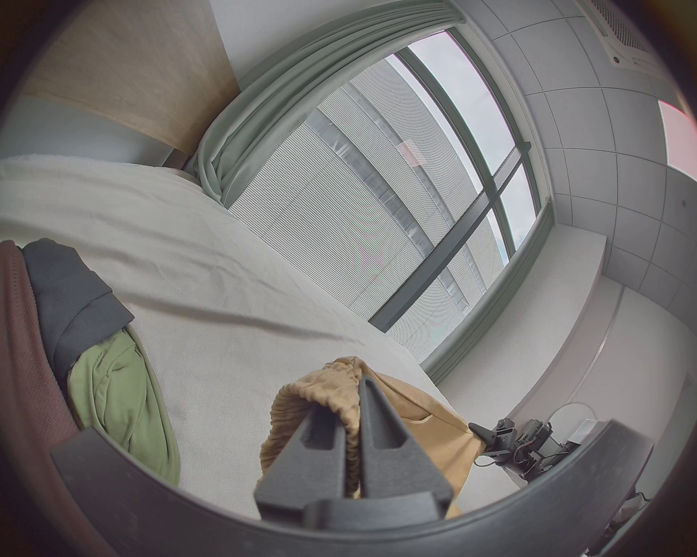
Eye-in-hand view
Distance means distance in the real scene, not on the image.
[request] Could you work out the distance between the point at [309, 155] and the point at [489, 196]? Roughly is fine.
[reply] about 1.5m
[request] Estimate the depth separation of the point at [484, 186] relative to the point at [404, 134]. Roughly is fine.
[reply] about 0.4m
[request] How far back from the lens is the point at [309, 155]? Roughly is fine.
[reply] about 0.9m
[request] How far back from the lens is the point at [489, 196]? Roughly is fine.
[reply] about 1.3m
